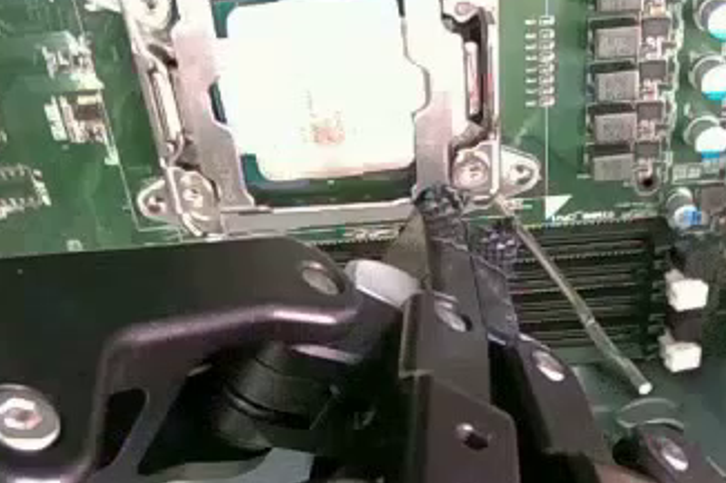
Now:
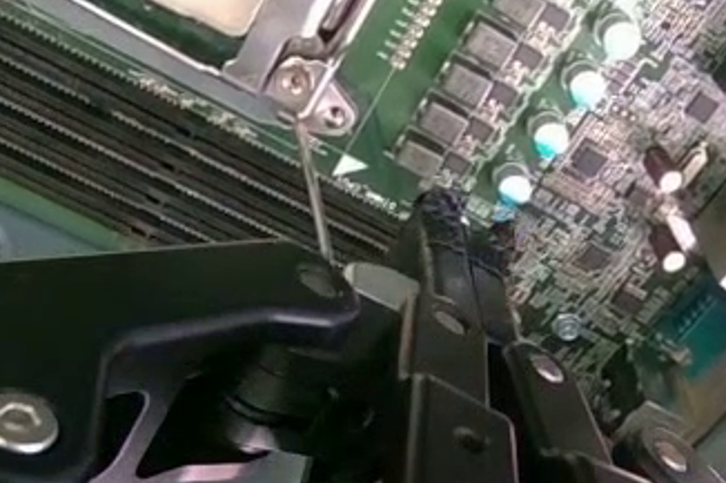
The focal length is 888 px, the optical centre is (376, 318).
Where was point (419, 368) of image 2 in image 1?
on the gripper
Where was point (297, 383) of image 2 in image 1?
on the gripper
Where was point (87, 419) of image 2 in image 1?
on the gripper
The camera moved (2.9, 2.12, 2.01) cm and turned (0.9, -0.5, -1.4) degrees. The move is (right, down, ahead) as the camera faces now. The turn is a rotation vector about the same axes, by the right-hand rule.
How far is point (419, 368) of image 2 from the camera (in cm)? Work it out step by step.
Same point in image 1: it moves with the camera, so can't triangulate
Depth ≈ 10.4 cm
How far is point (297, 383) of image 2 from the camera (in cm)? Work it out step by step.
Same point in image 1: it moves with the camera, so can't triangulate
Depth ≈ 10.8 cm
